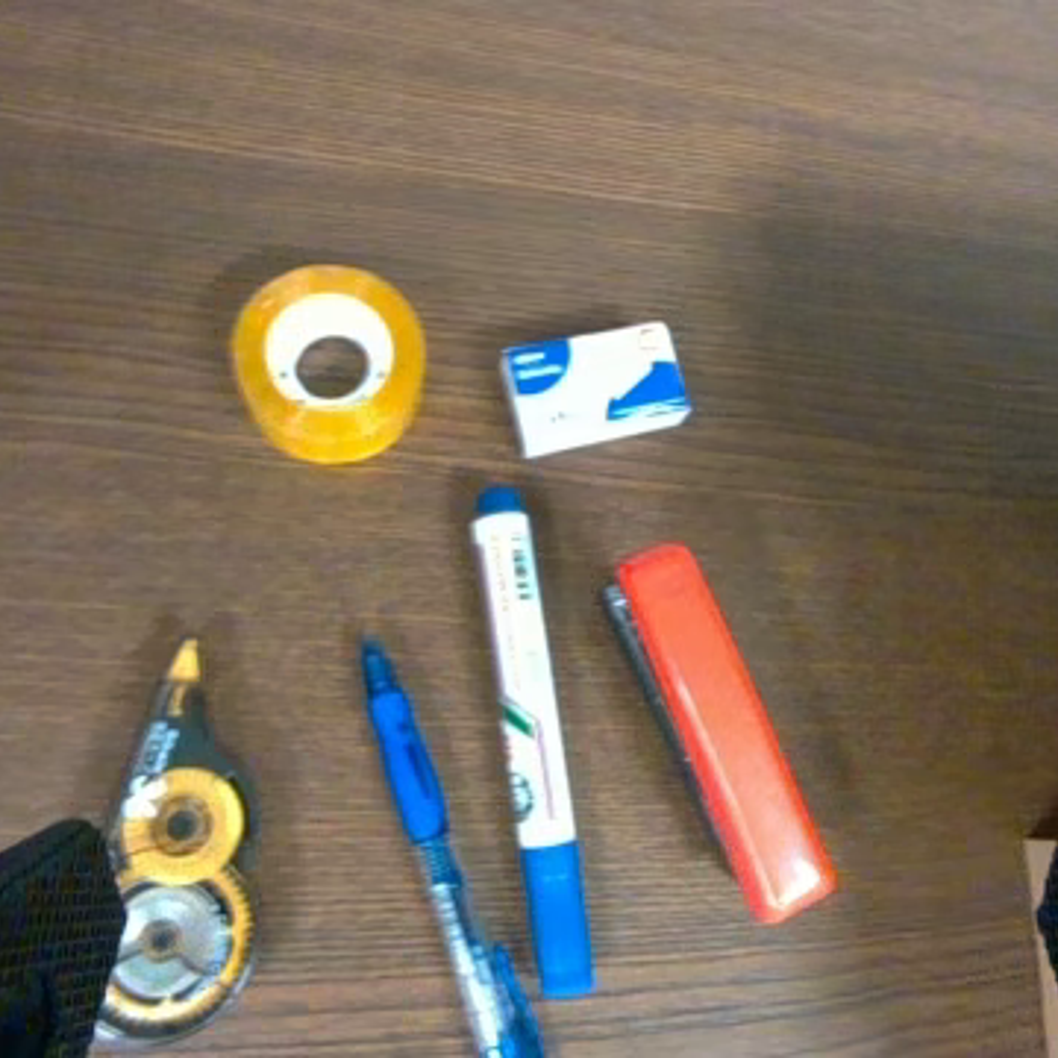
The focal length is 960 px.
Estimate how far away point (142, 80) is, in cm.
31.1
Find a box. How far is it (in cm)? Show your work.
Position in the image: (595, 383)
Edges: (513, 404), (676, 368)
Apparent span = sqrt((676 - 513)^2 + (404 - 368)^2) = 167 px
Actual span: about 5.2 cm
Depth = focal length * actual span / apparent span = 960 * 5.2 / 167 = 29.9 cm
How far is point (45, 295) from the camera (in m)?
0.29
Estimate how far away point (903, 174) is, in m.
0.35
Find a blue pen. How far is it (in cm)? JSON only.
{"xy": [483, 988], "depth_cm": 25.1}
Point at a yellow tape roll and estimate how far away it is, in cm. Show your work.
Position in the image: (318, 304)
Edges: (329, 265), (329, 462)
Apparent span = 462 - 265 = 197 px
Actual span: about 5.9 cm
Depth = focal length * actual span / apparent span = 960 * 5.9 / 197 = 28.8 cm
